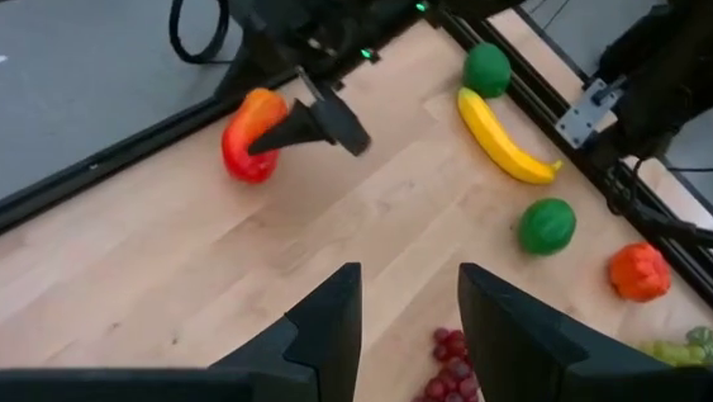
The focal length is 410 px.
Need to know the nearer one: pixel (94, 298) or pixel (217, 136).
Pixel (94, 298).
Of the two, pixel (459, 362) and pixel (707, 136), which is closest to the camera?
Pixel (459, 362) is nearer.
Seen from the camera, which is farther off, pixel (545, 376) or pixel (695, 162)?
Pixel (695, 162) is deeper.
depth from camera for pixel (624, 98)
Depth: 55.9 centimetres.
What's the as-the-crow-flies distance from pixel (94, 298) to pixel (707, 136)?
Somewhere around 306.5 centimetres.
